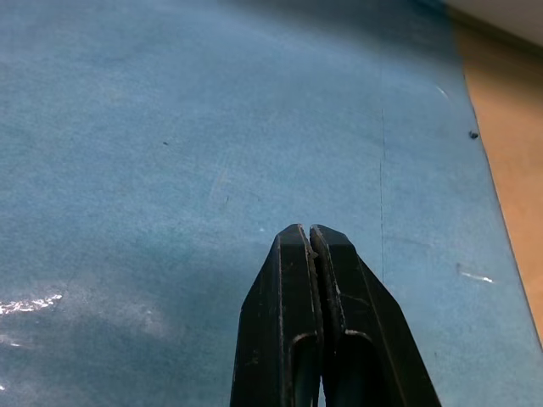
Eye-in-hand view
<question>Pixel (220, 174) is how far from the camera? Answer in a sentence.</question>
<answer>The z-distance from the camera to pixel (220, 174) is 14.2 centimetres.</answer>
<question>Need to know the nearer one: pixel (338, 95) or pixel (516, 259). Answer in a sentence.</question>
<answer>Of pixel (338, 95) and pixel (516, 259), the shallower in depth is pixel (516, 259).</answer>
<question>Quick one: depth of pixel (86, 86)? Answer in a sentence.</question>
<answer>In camera coordinates, pixel (86, 86) has a depth of 14.9 centimetres.</answer>
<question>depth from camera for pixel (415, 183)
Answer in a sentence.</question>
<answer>The depth of pixel (415, 183) is 17.1 centimetres.</answer>
